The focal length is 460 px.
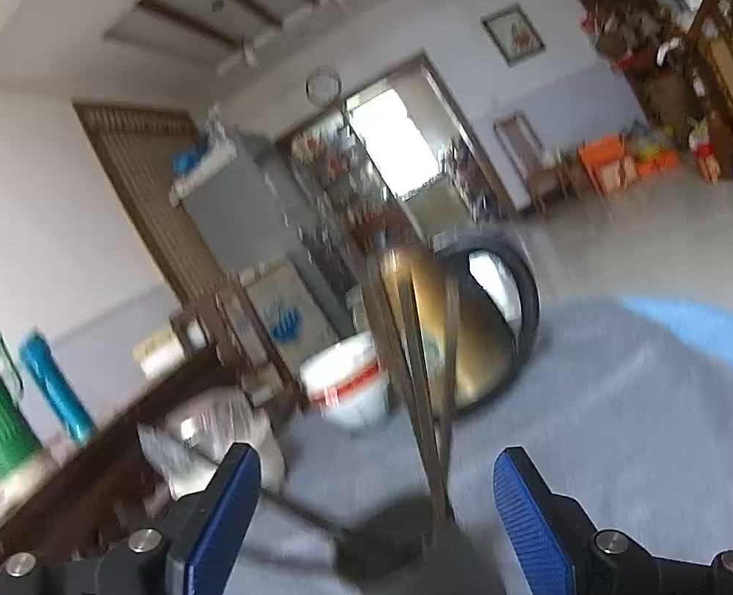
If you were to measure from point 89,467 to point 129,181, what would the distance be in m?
2.62

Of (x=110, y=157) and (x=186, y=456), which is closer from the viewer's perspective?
(x=186, y=456)

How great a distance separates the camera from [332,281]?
328.2cm

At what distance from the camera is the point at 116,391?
73.94 inches

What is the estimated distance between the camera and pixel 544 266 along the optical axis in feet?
9.31

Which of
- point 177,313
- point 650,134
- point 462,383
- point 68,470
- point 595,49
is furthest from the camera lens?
point 595,49

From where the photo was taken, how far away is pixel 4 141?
5.813ft

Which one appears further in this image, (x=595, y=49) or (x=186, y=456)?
(x=595, y=49)

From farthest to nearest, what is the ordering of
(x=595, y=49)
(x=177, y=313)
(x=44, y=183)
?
(x=595, y=49)
(x=44, y=183)
(x=177, y=313)

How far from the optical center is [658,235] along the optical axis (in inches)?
86.84

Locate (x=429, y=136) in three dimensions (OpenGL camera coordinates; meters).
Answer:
(0.669, 1.742, -4.642)

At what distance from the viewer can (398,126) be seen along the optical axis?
4.65 metres

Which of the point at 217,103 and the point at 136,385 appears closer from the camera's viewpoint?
the point at 136,385

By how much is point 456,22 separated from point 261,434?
15.612 ft

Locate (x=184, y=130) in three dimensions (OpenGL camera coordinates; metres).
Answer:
(-1.660, 1.553, -3.746)

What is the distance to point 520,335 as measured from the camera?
1.705ft

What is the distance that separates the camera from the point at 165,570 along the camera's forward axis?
66mm

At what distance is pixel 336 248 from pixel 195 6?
229.2 centimetres

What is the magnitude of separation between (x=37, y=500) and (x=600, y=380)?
0.76 meters

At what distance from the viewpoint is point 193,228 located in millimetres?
3164

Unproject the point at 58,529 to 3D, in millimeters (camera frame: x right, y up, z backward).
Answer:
(-460, -332, -493)

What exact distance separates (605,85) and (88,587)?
17.155 feet

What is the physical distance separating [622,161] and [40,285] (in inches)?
173.19
